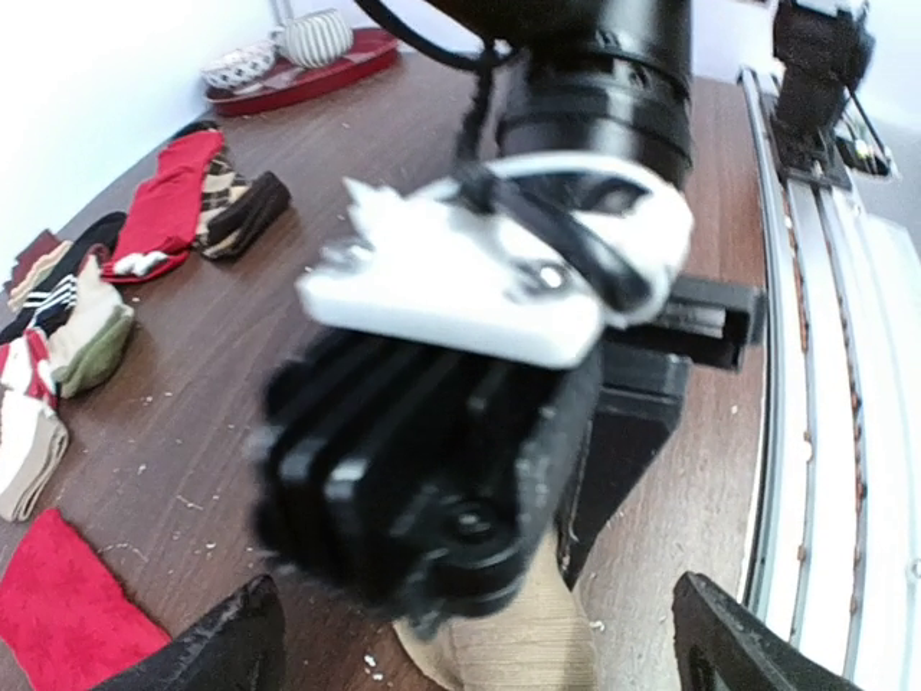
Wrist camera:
- For the light tan-brown ribbed fabric sock at pixel column 533, row 647 to end up at the red sock at pixel column 159, row 233, does it shift right or left?
- Left
- The light tan-brown ribbed fabric sock at pixel column 533, row 647 is staying where it is; to get the red sock at pixel column 159, row 233 there, must it go farther from the camera or closer to it?
- Closer
- To drag the red sock at pixel column 159, row 233 across to the light tan-brown ribbed fabric sock at pixel column 533, row 647, does it go up or down in the image?
- Down
